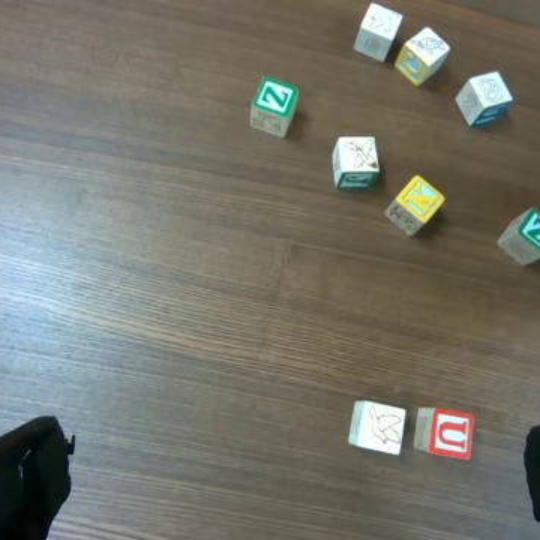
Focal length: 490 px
(1) Is the pale cube @ (375,434) right of the gripper or left of it? Use a full sentence.
Solution: For alignment with the pale cube @ (375,434), the direction of travel is right.
(2) what's the forward distance to the pale cube @ (375,434) from the fingertips along the gripper's pointing direction
Use a full sentence.
Solution: The forward offset of the pale cube @ (375,434) from the gripper's fingertips along the gripper's pointing direction is 0.175 m.
